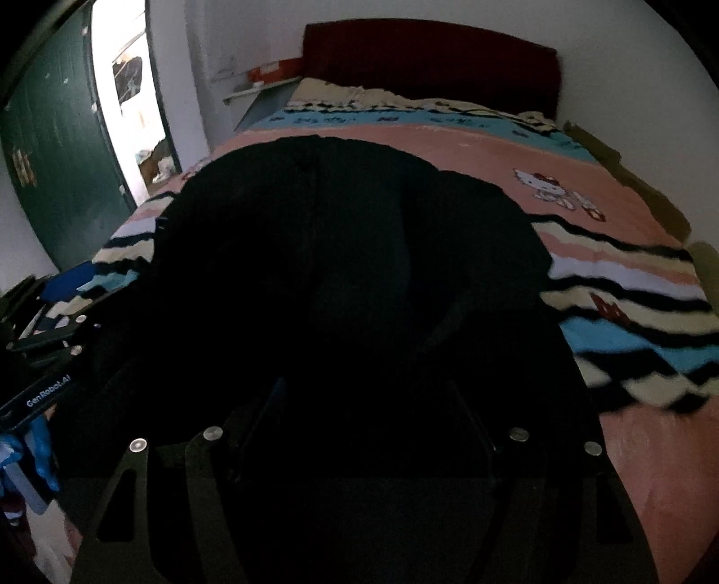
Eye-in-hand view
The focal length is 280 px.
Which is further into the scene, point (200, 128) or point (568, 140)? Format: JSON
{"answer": "point (200, 128)"}

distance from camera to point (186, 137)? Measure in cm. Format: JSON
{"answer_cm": 101.6}

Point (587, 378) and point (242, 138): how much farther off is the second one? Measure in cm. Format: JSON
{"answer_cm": 64.4}

